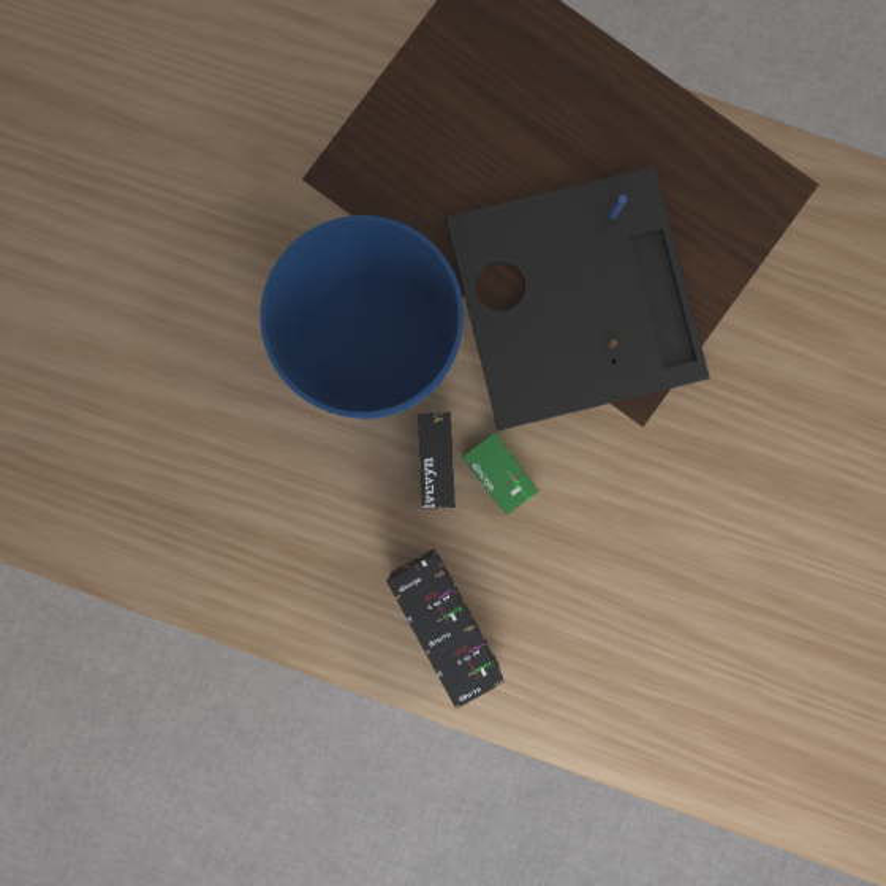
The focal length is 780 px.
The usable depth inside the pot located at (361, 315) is 9.0 centimetres.
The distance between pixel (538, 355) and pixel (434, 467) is 15.0 centimetres.
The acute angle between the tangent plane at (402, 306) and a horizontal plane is 0 degrees.
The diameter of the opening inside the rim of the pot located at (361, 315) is 16.2 centimetres.
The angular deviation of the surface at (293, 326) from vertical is 22 degrees.
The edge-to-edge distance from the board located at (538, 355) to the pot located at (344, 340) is 2.3 centimetres.
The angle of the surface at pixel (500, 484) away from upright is 90 degrees.
